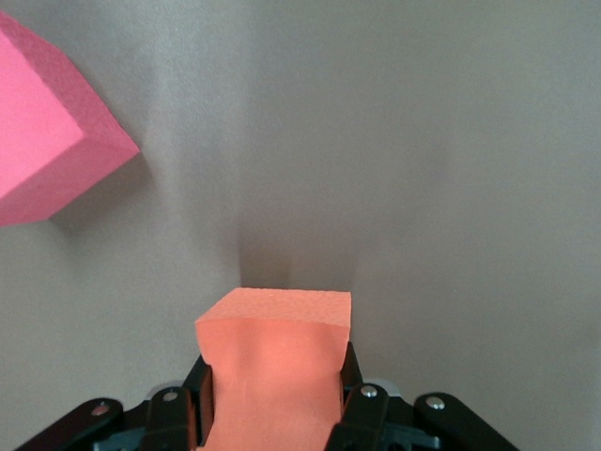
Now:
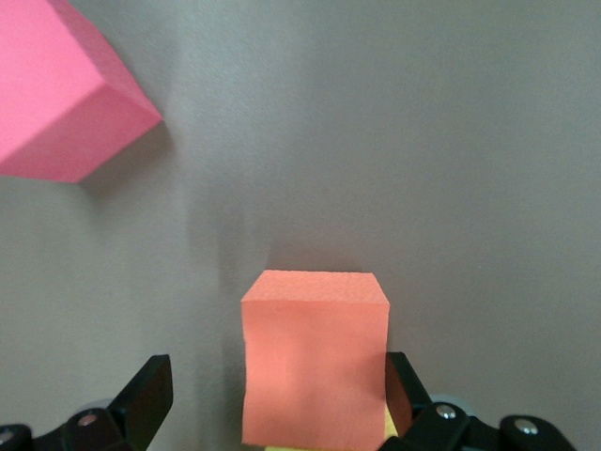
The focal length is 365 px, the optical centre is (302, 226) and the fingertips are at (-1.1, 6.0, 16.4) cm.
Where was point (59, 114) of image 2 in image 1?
[36, 170]
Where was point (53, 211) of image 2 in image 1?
[22, 249]
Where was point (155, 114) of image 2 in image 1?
[132, 148]
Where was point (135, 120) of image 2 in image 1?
[112, 158]
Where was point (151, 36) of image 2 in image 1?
[125, 61]
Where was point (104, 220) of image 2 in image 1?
[79, 256]
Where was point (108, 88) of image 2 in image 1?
[87, 140]
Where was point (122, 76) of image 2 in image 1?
[97, 113]
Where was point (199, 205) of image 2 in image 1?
[180, 238]
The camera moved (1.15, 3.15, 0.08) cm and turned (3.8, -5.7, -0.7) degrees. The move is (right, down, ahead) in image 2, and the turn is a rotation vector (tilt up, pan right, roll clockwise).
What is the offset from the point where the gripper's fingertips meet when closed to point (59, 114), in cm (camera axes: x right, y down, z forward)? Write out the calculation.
Match in image 1: (36, 170)
Lens distortion: small
With the camera's turn undone = (36, 170) rotated by (-3.8, 5.7, 0.7) degrees = (90, 195)
Parallax in y = 195 - 114 = 81 px
Pixels from centre = 195 - 226 = -31 px
Depth = (focal length × move down - pixels from centre × move ahead) / parallax = (365 × 3.15 - (-31) × 0.08) / 81 = (1149.75 - (-2.48)) / 81 = 1152.23 / 81 = 14.2 cm
Right of the camera ≈ -9.6 cm
Down from the camera ≈ -4.4 cm
From the fingertips = (right, down, depth) - fingertips = (-9.6, -4.4, 14.2) - (-1.1, 6.0, 16.4) = (-8.5, -10.4, -2.2) cm
Between the fingers? no
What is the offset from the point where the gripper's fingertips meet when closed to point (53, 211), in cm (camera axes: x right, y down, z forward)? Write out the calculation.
Match in image 1: (22, 249)
Lens distortion: small
With the camera's turn undone = (22, 249) rotated by (-3.8, 5.7, 0.7) degrees = (74, 268)
Parallax in y = 268 - 211 = 57 px
Pixels from centre = 268 - 226 = 42 px
Depth = (focal length × move down - pixels from centre × move ahead) / parallax = (365 × 3.15 - 42 × 0.08) / 57 = (1149.75 - 3.36) / 57 = 1146.39 / 57 = 20.1 cm
Right of the camera ≈ -13.9 cm
Down from the camera ≈ -0.8 cm
From the fingertips = (right, down, depth) - fingertips = (-13.9, -0.8, 20.1) - (-1.1, 6.0, 16.4) = (-12.8, -6.8, 3.7) cm
Between the fingers? no
